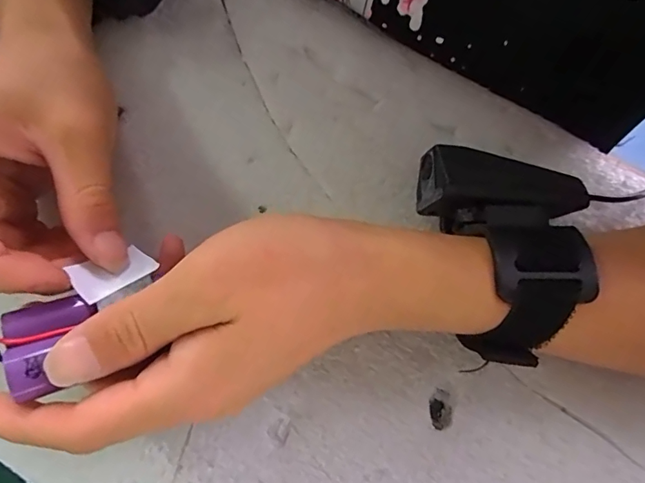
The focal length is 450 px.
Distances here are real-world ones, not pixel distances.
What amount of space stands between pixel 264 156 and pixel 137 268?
0.301 feet

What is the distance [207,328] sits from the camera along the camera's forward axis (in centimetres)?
14.0

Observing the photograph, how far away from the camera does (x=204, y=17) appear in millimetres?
263

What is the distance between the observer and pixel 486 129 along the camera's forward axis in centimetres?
24.2

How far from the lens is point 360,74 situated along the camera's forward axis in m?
0.250

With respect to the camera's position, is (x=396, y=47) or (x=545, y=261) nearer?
(x=545, y=261)

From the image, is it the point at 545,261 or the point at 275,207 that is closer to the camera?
the point at 545,261

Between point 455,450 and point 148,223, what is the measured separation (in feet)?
0.576

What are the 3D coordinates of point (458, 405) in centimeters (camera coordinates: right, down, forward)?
(6.1, 7.4, 20.0)

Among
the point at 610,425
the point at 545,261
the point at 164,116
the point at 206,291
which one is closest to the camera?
the point at 206,291

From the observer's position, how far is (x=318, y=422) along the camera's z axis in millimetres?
195

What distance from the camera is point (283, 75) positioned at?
0.809 feet

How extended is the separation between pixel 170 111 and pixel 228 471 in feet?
0.585

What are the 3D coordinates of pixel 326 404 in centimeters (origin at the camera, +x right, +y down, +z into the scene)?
(0.2, 7.2, 19.7)

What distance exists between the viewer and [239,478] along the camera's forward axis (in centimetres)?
18.5

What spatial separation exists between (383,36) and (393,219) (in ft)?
0.369

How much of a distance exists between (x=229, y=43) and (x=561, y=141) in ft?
0.635

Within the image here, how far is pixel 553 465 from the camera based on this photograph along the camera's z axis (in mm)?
189

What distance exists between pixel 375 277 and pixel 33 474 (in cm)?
16.1

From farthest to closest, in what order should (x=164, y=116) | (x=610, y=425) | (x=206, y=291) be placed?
(x=164, y=116) > (x=610, y=425) > (x=206, y=291)

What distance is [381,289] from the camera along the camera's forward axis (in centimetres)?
15.8

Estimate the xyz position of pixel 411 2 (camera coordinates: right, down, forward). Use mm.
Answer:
(48, -128, 239)

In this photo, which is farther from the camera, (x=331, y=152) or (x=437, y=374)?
(x=331, y=152)
